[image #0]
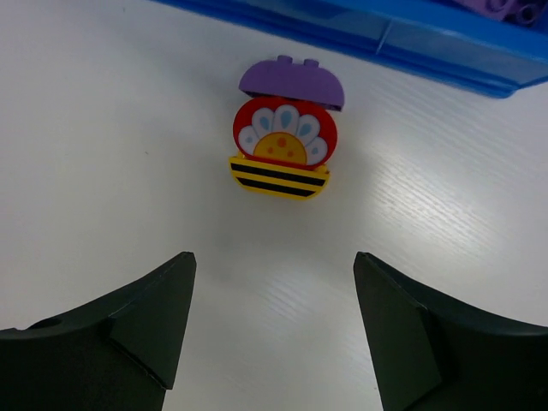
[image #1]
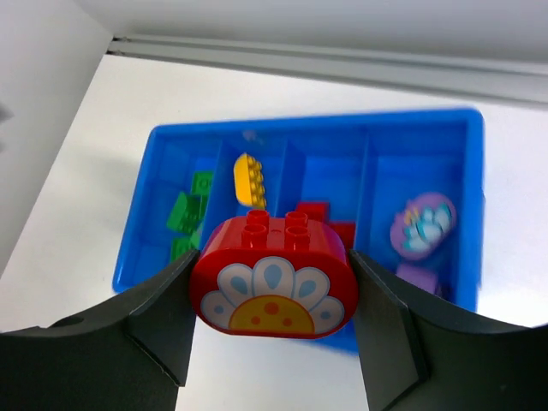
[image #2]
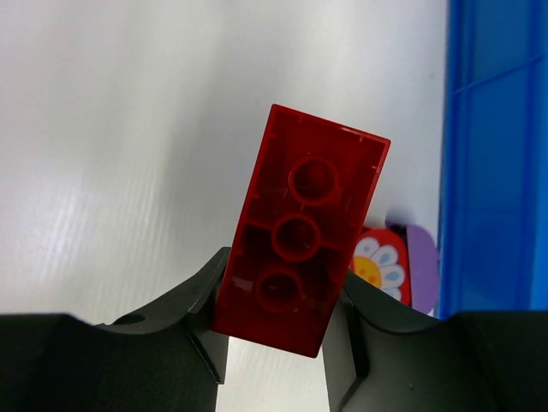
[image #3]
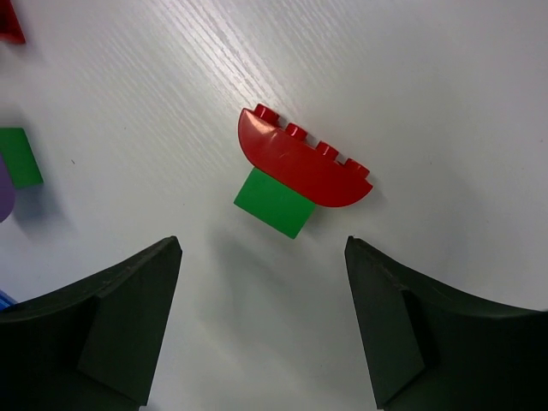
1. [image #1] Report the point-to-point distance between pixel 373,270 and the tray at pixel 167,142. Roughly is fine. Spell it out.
Thirty-six centimetres
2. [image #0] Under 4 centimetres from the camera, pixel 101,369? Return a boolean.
False
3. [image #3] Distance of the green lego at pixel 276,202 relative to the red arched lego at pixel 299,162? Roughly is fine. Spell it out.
Two centimetres
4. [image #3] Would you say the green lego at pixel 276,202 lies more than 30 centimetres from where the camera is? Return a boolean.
False
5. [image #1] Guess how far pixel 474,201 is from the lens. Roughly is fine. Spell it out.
Twenty-four centimetres
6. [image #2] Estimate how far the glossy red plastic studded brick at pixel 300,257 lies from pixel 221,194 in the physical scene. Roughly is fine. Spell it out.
Fifteen centimetres
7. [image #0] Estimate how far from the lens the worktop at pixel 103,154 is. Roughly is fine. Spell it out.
Twenty-five centimetres
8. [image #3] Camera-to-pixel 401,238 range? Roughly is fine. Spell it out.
Eighteen centimetres
